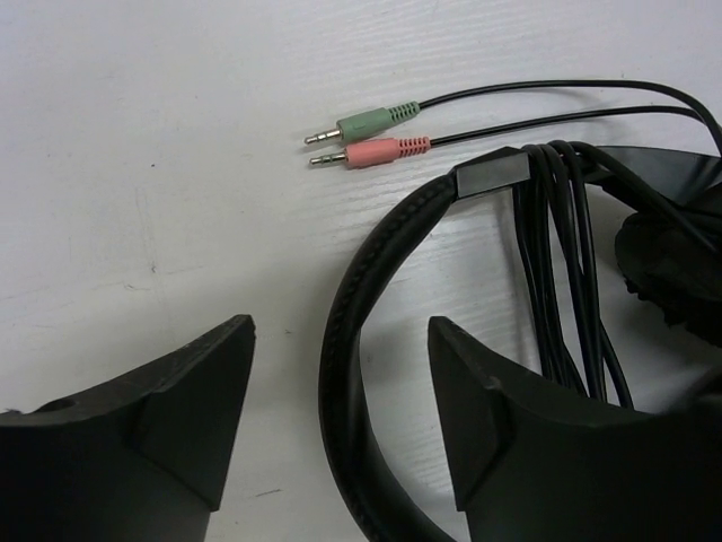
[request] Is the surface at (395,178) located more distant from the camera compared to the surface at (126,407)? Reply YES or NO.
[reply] YES
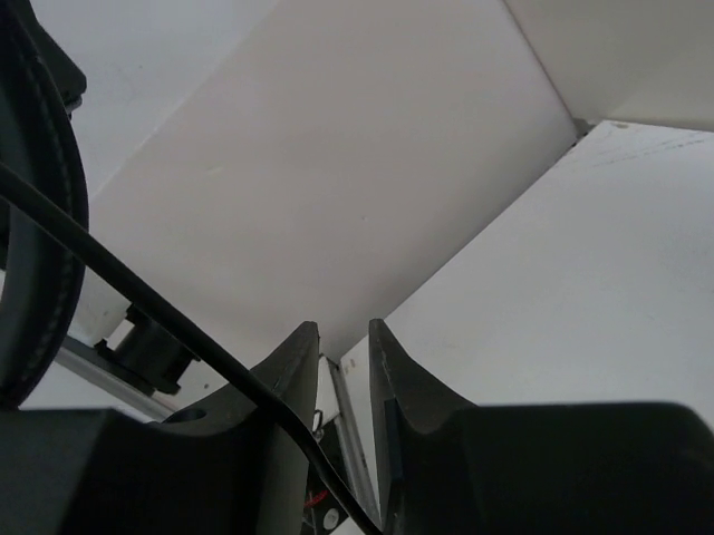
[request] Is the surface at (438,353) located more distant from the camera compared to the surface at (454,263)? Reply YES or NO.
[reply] NO
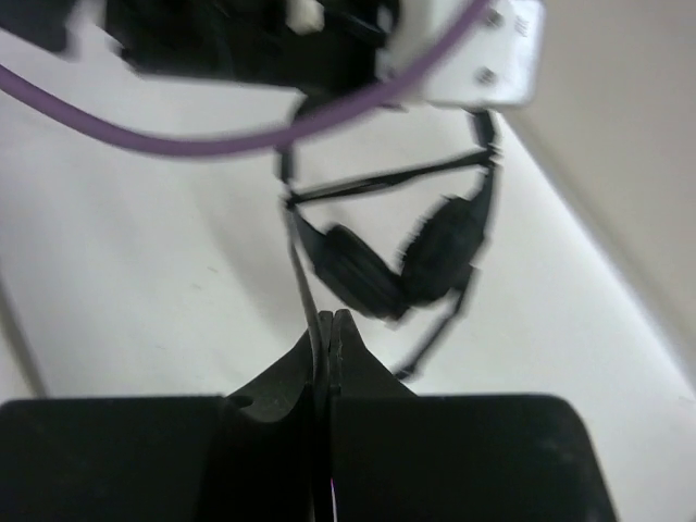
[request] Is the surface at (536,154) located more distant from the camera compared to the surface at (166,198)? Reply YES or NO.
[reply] YES
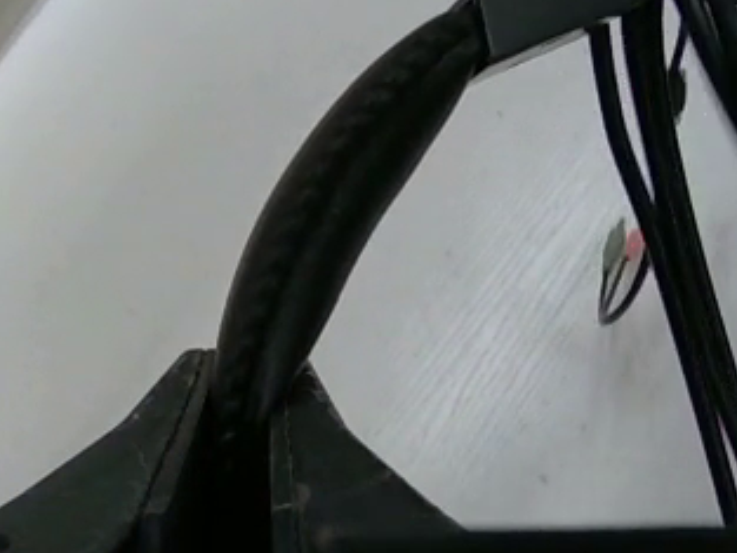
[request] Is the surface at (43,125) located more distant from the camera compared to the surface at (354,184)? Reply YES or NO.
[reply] YES
